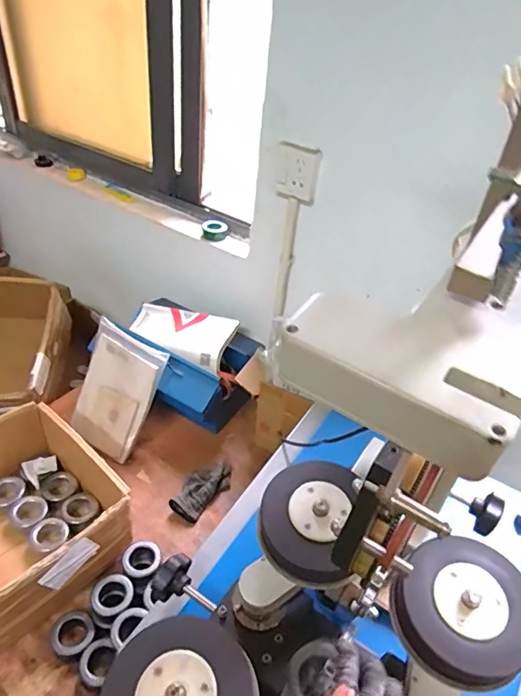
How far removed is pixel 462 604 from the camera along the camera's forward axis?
0.46 meters

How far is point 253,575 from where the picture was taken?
0.57 metres

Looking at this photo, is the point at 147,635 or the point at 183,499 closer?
the point at 147,635

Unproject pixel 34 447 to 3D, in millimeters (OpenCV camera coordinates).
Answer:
(-472, 209, 987)

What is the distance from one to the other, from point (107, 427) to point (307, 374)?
3.198 feet

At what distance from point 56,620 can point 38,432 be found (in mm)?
362

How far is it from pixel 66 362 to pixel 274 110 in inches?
35.08

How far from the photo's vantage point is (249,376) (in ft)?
3.53

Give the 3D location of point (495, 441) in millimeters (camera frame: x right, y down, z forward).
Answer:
(95, 38, 189)

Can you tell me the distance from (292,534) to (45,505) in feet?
2.08

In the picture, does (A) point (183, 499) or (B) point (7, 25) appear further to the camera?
(B) point (7, 25)

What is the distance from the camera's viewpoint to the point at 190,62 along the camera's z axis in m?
1.13

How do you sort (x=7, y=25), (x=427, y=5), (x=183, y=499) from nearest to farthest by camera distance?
(x=427, y=5) < (x=183, y=499) < (x=7, y=25)

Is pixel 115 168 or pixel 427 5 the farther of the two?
pixel 115 168

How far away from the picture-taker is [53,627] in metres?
0.79

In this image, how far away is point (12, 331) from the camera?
135.0 cm

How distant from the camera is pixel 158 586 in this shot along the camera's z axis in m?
0.61

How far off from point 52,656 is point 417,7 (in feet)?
4.03

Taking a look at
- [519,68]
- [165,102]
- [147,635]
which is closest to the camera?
[519,68]

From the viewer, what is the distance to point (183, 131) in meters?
1.21

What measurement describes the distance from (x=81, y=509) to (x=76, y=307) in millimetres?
760

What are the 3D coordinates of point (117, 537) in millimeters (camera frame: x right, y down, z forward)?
(-258, 343, 844)

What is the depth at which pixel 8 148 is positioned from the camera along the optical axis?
152.0 centimetres
